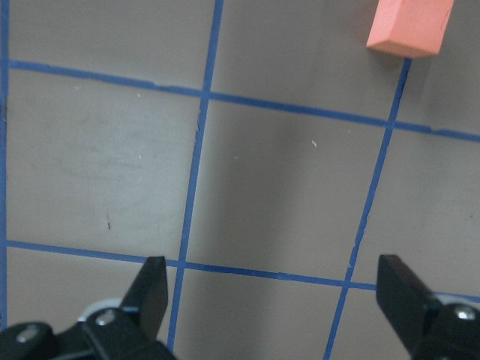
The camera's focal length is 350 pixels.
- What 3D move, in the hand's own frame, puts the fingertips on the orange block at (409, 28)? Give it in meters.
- 0.155 meters to the right, 0.151 meters up, 0.249 meters forward.
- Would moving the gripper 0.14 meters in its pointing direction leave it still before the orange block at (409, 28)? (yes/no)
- Yes.
